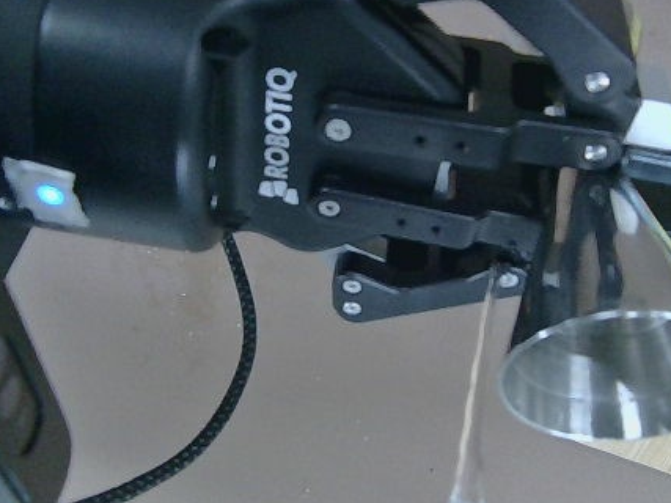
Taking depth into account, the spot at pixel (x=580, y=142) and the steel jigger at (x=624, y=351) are 4.7 centimetres apart.
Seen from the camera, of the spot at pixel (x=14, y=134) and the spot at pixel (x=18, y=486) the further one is the spot at pixel (x=14, y=134).
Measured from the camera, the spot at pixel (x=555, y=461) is 48.4 centimetres away.
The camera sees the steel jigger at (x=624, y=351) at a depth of 15.7 centimetres.
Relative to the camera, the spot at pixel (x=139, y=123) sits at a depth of 14.8 centimetres.
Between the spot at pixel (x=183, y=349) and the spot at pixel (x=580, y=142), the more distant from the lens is the spot at pixel (x=183, y=349).
